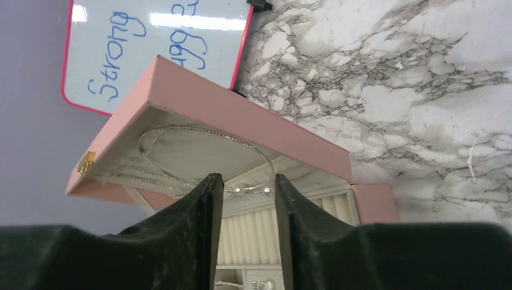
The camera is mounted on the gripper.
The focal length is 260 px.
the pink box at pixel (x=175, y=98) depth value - 12.4 centimeters
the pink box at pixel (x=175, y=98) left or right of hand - left
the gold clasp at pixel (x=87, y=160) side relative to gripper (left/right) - left
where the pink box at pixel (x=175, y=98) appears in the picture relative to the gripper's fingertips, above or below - above
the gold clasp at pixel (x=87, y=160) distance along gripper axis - 2.8 centimeters
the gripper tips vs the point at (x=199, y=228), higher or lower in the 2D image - higher
